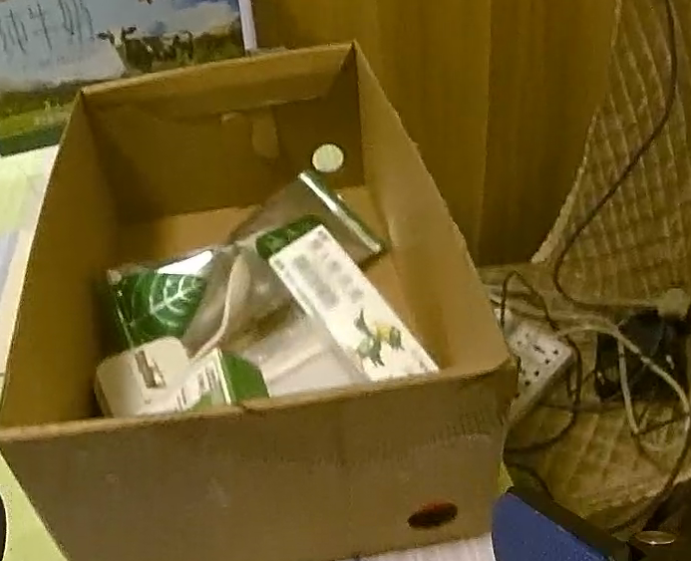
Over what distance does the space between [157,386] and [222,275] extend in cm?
9.3

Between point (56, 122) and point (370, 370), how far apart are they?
47.5 centimetres

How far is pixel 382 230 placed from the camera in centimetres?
56.4

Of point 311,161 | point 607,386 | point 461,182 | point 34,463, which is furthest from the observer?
point 461,182

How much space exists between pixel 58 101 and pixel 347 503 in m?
0.535

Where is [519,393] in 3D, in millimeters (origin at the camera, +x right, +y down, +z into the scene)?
(202, 127, 839)

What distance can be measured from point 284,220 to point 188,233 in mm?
105

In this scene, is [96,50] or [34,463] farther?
[96,50]

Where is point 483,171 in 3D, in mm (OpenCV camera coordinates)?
(199, -156, 1058)

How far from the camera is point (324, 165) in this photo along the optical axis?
0.594 metres

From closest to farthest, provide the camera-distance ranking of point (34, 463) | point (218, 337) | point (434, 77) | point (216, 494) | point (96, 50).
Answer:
point (34, 463), point (216, 494), point (218, 337), point (96, 50), point (434, 77)

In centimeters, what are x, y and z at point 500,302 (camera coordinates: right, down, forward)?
(20.0, 2.7, 95.2)

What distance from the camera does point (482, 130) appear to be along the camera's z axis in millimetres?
1013

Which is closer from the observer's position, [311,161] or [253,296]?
[253,296]

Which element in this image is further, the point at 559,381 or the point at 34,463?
the point at 559,381

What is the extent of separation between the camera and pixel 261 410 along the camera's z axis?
277mm

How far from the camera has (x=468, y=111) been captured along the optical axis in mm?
986

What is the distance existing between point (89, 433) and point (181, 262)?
21.9 cm

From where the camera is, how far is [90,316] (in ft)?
1.485

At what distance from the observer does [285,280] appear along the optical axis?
429 mm

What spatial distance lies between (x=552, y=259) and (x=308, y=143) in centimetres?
54.6

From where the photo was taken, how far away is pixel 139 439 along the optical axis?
0.277 m

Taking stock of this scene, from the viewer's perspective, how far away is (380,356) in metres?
0.400
